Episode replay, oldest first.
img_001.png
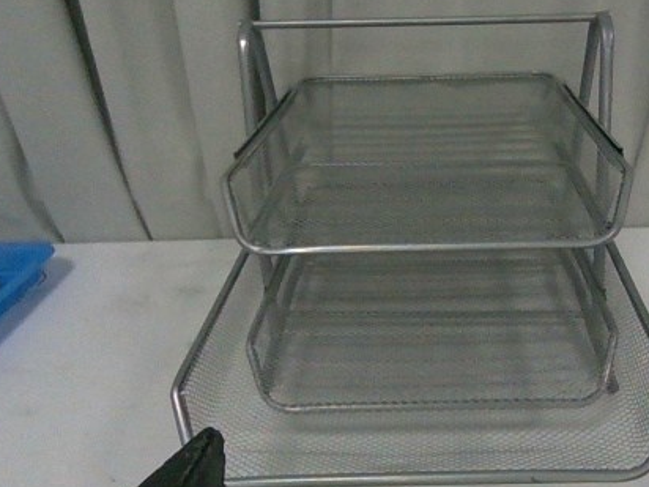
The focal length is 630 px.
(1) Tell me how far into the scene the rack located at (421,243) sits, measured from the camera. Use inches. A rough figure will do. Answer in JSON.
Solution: {"result_in": 14}
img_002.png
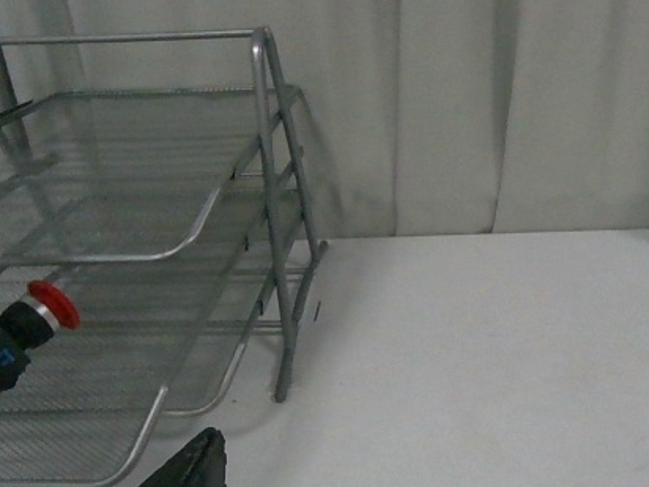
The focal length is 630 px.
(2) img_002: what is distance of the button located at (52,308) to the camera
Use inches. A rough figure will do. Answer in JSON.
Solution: {"result_in": 15}
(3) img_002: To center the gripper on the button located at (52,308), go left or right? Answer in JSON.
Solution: {"result": "left"}
